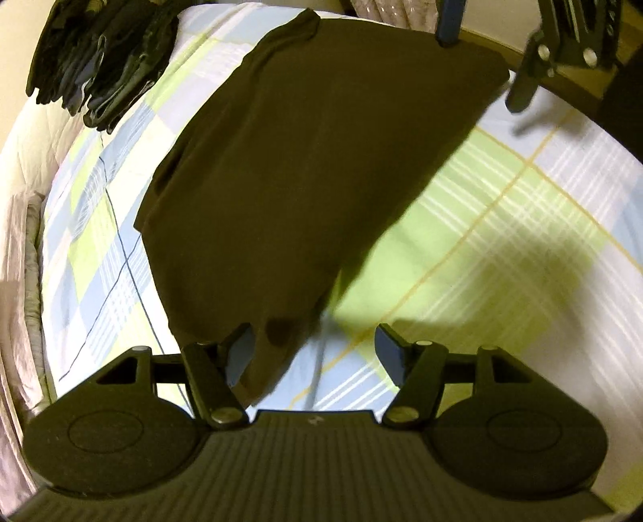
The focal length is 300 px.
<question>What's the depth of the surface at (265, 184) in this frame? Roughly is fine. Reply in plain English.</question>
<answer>Its depth is about 9 inches.</answer>
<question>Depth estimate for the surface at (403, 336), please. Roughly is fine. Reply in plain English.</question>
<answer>Estimated at 7 inches.</answer>
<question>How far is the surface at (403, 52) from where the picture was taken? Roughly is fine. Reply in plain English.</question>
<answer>Roughly 8 inches.</answer>
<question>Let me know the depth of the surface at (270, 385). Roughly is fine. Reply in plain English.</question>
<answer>Roughly 8 inches from the viewpoint.</answer>
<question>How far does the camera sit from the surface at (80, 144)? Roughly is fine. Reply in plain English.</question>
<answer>It's 27 inches away.</answer>
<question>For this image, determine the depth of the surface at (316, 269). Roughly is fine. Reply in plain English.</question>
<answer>The depth is 8 inches.</answer>
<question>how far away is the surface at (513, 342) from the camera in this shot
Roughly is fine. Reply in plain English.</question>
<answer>The surface at (513, 342) sits about 6 inches away.</answer>
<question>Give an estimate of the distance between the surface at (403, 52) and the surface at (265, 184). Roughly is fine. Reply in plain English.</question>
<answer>~6 inches</answer>
